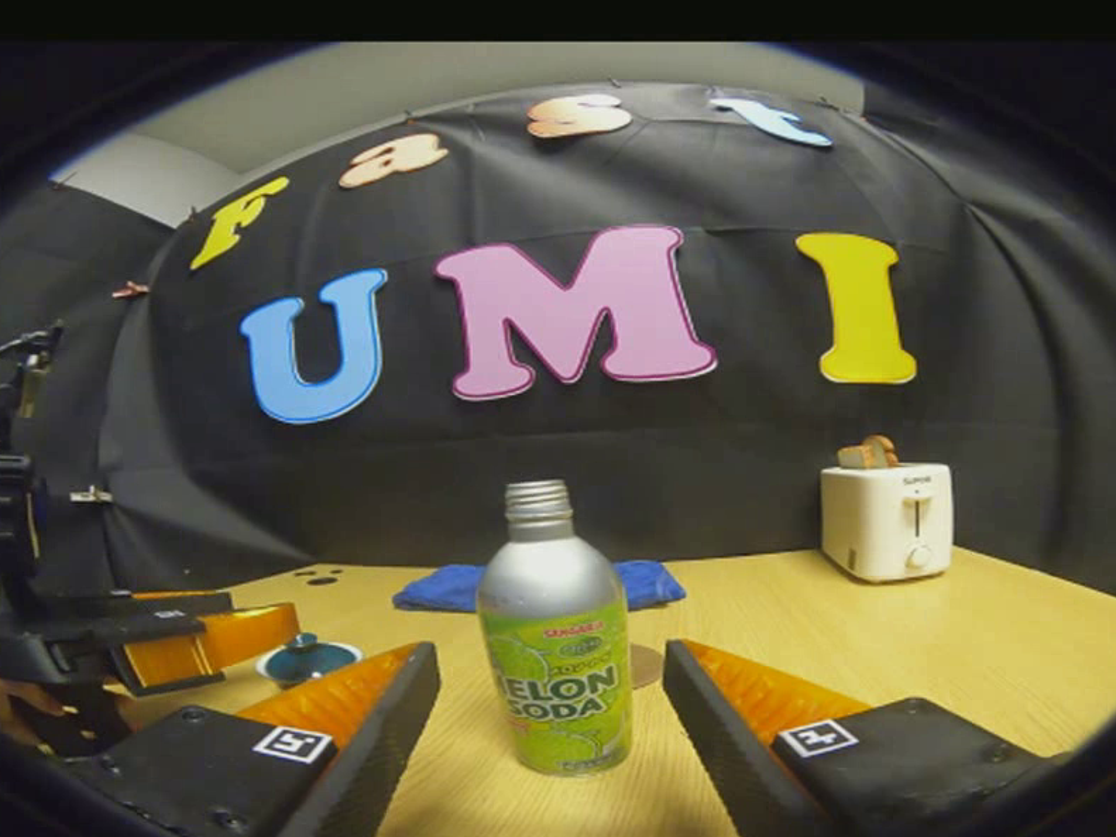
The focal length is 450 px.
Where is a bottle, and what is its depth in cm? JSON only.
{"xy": [552, 592], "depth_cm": 16.9}
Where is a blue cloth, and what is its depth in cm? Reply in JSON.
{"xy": [439, 592], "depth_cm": 54.4}
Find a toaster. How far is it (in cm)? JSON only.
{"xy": [885, 504], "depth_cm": 38.4}
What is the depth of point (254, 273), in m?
0.61
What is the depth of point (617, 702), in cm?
19.0
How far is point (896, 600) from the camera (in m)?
0.35
